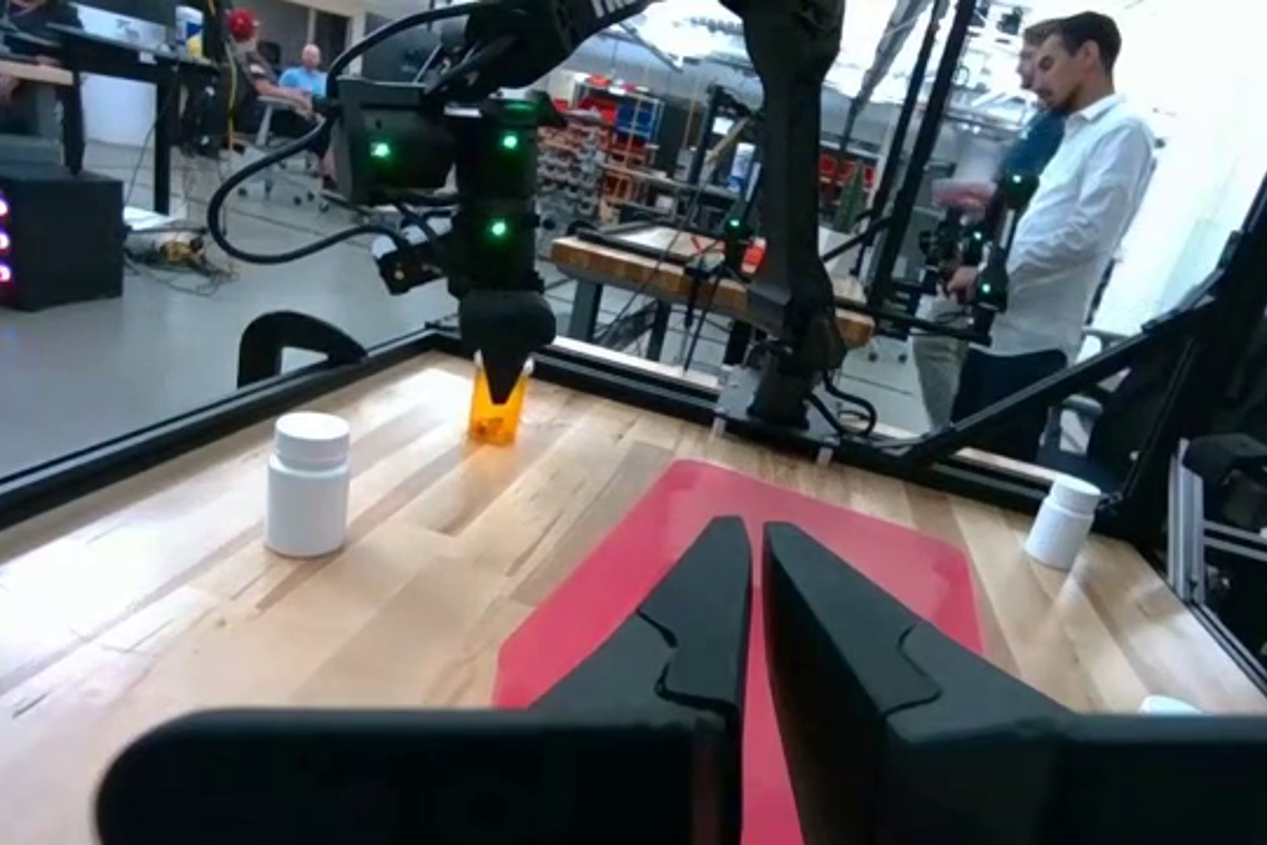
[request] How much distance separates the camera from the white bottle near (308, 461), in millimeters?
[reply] ~391mm
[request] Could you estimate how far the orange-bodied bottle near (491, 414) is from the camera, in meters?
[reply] ~0.603m
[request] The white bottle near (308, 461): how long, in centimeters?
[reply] ~7.8cm
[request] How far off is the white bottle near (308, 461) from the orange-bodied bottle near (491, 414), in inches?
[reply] ~8.6in
